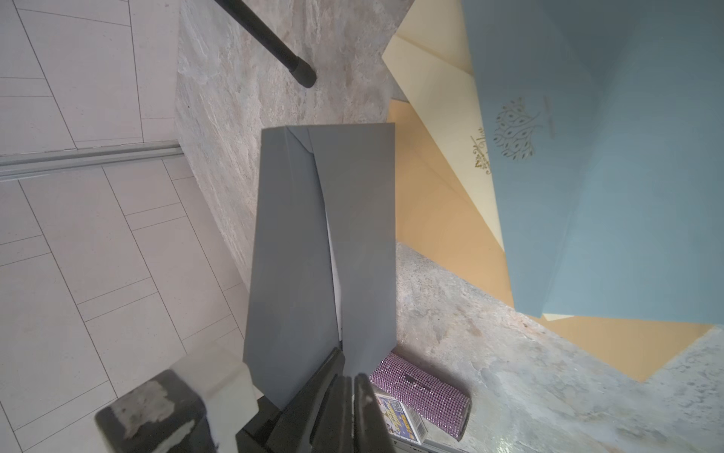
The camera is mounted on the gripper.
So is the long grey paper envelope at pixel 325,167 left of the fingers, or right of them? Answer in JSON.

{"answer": "left"}

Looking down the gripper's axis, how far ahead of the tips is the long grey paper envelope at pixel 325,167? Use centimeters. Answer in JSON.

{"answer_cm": 9.5}

